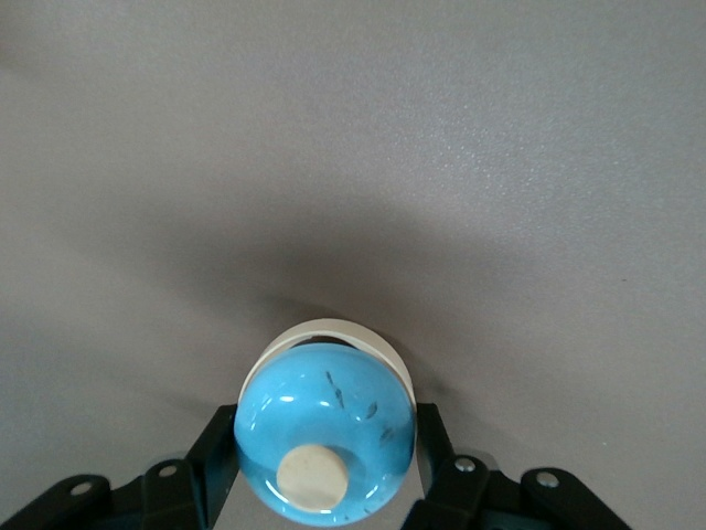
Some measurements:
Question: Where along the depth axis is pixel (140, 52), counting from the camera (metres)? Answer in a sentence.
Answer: Along the camera's viewing axis, pixel (140, 52) is 0.154 metres out.

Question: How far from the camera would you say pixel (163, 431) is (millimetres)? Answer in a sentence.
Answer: Along the camera's viewing axis, pixel (163, 431) is 179 millimetres out.

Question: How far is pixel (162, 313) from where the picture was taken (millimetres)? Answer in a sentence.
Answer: In camera coordinates, pixel (162, 313) has a depth of 170 millimetres.

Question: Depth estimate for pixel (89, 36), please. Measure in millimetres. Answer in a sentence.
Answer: The distance between the lens and pixel (89, 36) is 156 millimetres.

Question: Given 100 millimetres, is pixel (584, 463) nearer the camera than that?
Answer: no

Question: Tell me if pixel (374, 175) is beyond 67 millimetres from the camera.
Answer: yes

